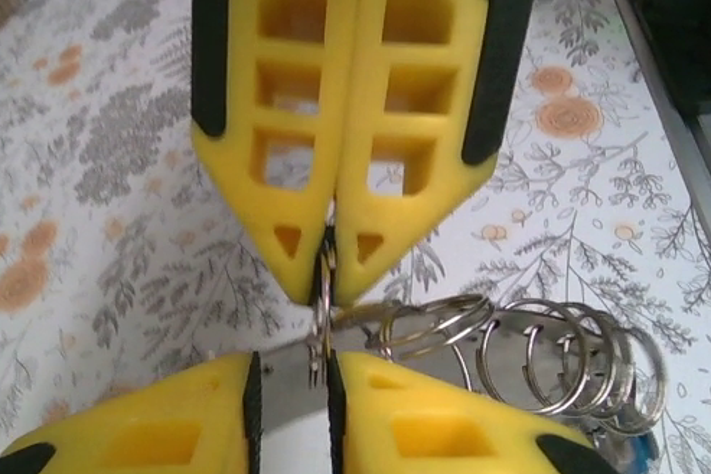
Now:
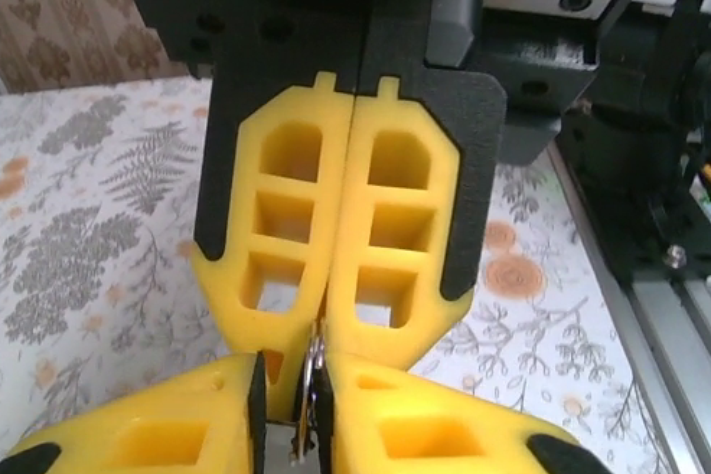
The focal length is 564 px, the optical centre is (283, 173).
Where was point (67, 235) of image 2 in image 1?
[123, 111]
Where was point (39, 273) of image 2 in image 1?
[101, 145]
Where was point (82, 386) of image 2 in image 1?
[148, 237]
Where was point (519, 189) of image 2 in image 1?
[579, 33]
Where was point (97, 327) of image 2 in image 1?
[158, 188]
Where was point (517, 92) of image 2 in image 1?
moved
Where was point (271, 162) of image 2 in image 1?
moved
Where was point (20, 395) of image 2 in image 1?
[94, 247]
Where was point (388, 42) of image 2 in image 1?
moved
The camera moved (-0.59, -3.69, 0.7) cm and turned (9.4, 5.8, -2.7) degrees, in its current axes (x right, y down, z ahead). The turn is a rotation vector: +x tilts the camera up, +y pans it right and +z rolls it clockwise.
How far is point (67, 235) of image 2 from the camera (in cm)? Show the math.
Same point in image 1: (123, 111)
Lens distortion: small
Without the rotation = (123, 111) rotated by (-9.4, -5.8, 2.7) degrees = (61, 194)
Disparity in y = 194 - 235 = -41 px
Pixels from centre = 194 - 173 = 21 px
Depth = (focal length · move down - pixels from centre · move ahead) / disparity = (564 · (-3.69) - 21 · 0.7) / (-41) = (-2081.16 - 14.7) / (-41) = -2095.86 / (-41) = 51.1 cm
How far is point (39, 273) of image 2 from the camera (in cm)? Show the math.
Same point in image 1: (101, 145)
Lens distortion: small
Without the rotation = (101, 145) rotated by (-9.4, -5.8, 2.7) degrees = (34, 228)
Disparity in y = 228 - 273 = -45 px
Pixels from centre = 228 - 173 = 55 px
Depth = (focal length · move down - pixels from centre · move ahead) / disparity = (564 · (-3.69) - 55 · 0.7) / (-45) = (-2081.16 - 38.5) / (-45) = -2119.66 / (-45) = 47.1 cm
